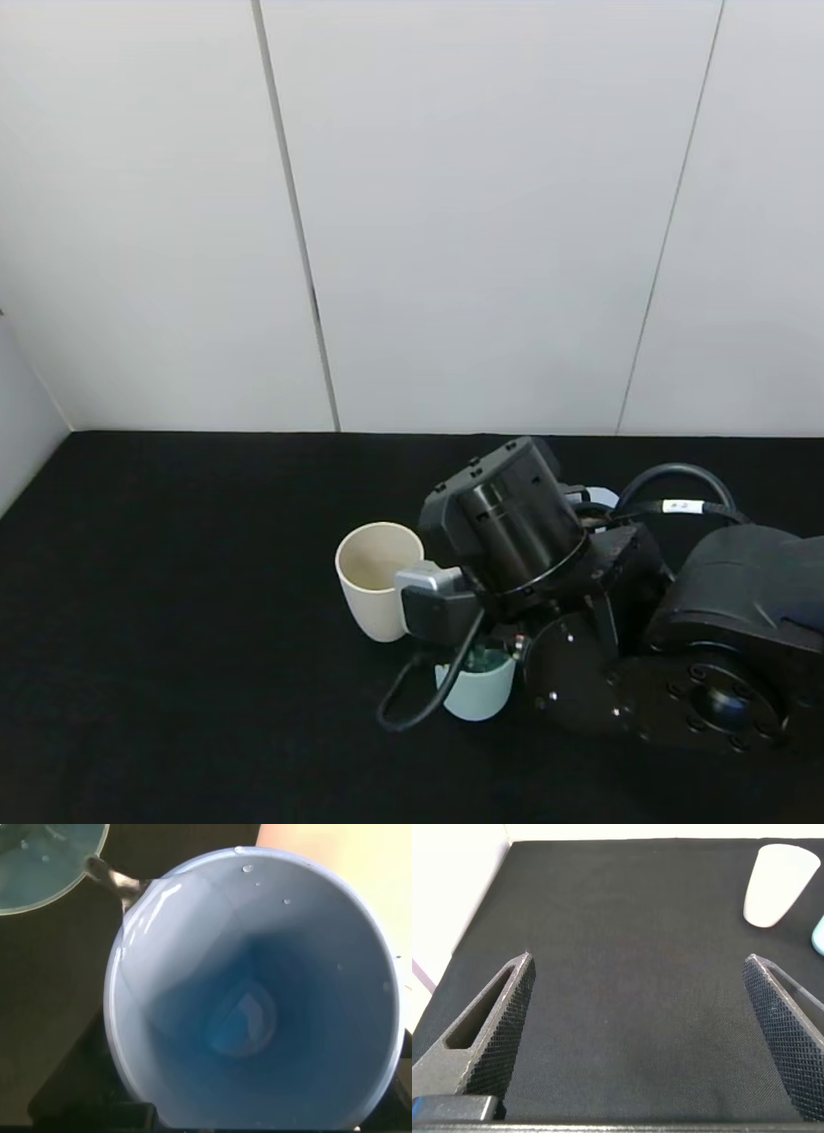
[request] Is the gap between the camera and the spot at (302, 1092) smaller than 20 centimetres? Reply YES or NO.
[reply] YES
[request] Tell me which of the spot at (21, 903) and the spot at (57, 961) sits nearer to the lens.
[reply] The spot at (21, 903)
[request] What's the distance to the spot at (349, 944) from the camera position?
[reply] Approximately 8.5 centimetres
[request] Given the spot at (68, 1002) and the spot at (341, 846), return the one farther from the camera.
[reply] The spot at (341, 846)
[request] is the camera less than 60 centimetres away from the spot at (159, 860)
Reply YES or NO.
[reply] YES
